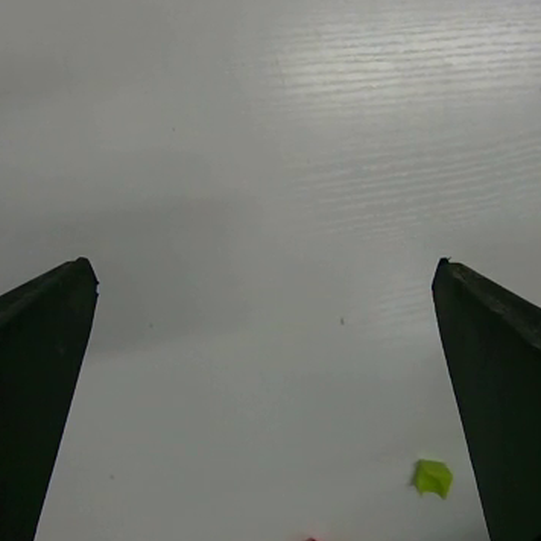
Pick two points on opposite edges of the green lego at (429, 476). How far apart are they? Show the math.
Actual size ≈ 2.3 cm
Edge pixels: (412, 473), (452, 482)
Size in the image = √((452 − 412)² + (482 − 473)²) = 41 px
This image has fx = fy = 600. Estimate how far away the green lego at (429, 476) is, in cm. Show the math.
Depth = focal length × actual size ÷ size in the image = 600 × 2.3 ÷ 41 = 33.7 cm
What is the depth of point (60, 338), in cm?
12.7
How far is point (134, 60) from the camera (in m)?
0.277
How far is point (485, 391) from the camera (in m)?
0.113
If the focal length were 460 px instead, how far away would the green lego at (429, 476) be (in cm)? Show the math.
Depth = focal length × actual size ÷ size in the image = 460 × 2.3 ÷ 41 = 25.8 cm
